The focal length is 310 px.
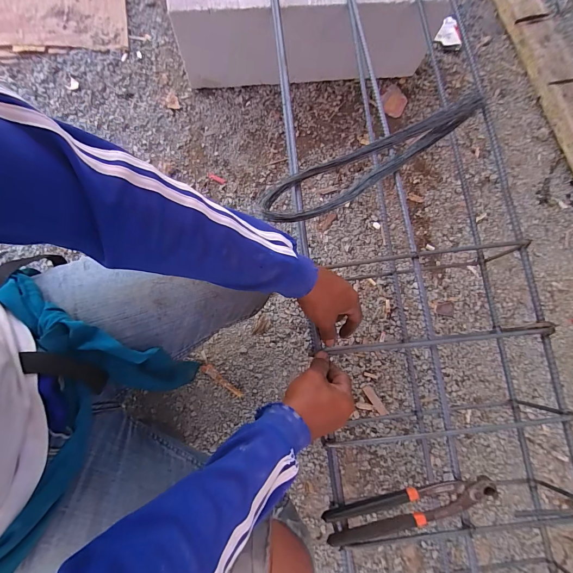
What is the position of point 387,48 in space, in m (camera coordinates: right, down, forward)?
(0.249, -0.586, 0.755)

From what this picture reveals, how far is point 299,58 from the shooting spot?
0.77 m

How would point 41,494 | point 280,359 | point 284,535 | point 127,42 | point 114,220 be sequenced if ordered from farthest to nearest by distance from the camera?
point 127,42 > point 280,359 > point 284,535 > point 41,494 > point 114,220

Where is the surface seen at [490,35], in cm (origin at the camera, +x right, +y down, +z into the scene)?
(59.3, -73.0, 89.2)

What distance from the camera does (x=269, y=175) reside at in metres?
0.76

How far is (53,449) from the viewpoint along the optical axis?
314mm

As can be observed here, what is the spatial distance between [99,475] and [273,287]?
0.949ft

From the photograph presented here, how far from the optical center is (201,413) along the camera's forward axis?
2.137ft

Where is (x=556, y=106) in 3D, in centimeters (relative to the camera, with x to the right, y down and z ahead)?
(70.5, -46.8, 80.1)

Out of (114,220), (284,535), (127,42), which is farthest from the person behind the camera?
(127,42)

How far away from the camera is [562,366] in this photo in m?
0.71

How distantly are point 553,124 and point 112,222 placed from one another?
1.08 metres

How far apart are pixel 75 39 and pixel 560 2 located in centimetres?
137.0

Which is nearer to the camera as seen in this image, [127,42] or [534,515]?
[534,515]

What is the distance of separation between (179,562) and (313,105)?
0.91m

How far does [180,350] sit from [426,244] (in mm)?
628

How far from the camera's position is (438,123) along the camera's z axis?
49.3 centimetres

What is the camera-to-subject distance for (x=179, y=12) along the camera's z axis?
1.928 ft

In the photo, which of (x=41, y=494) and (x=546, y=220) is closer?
(x=41, y=494)

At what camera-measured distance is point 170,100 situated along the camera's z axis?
76.0 centimetres

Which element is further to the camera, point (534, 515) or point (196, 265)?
point (534, 515)

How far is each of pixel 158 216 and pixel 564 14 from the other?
137.8 cm

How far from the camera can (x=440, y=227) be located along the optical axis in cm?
76.9
